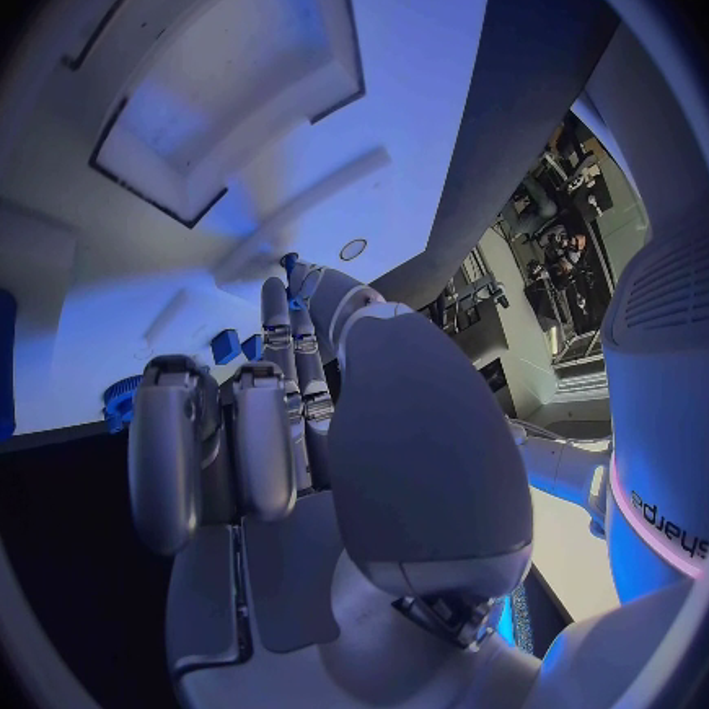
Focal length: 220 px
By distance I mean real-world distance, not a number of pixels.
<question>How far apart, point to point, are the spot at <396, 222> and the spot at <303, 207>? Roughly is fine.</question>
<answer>9 cm or so.</answer>
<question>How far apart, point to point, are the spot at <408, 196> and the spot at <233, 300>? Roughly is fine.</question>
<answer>13 cm or so.</answer>
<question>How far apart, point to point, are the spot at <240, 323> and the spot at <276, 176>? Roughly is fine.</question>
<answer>11 cm or so.</answer>
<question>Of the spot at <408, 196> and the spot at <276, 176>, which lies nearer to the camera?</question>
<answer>I'd say the spot at <276, 176>.</answer>
